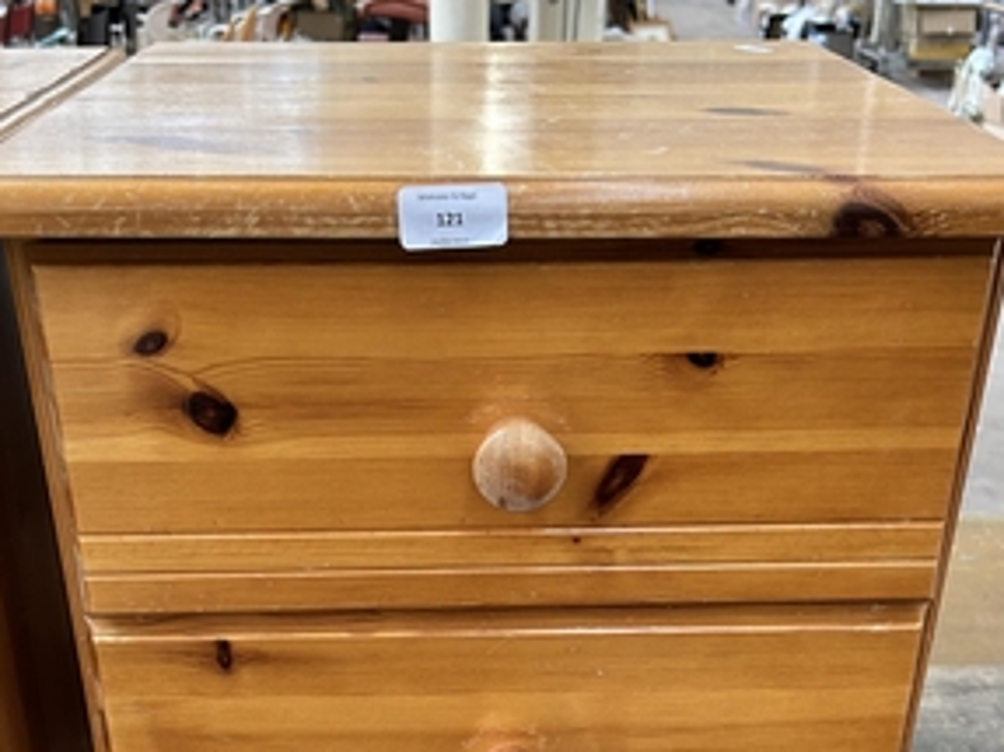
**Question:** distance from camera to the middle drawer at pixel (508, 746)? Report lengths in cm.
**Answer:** 82.7 centimetres

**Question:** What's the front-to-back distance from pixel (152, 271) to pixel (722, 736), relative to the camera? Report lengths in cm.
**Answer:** 11.7 centimetres

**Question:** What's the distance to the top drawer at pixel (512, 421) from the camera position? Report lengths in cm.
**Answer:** 75.0 centimetres

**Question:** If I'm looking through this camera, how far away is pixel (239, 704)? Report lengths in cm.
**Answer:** 81.7 centimetres

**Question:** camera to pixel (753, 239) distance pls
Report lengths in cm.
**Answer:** 72.4 centimetres

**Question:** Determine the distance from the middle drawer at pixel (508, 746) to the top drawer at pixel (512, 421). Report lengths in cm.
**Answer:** 16.8 centimetres

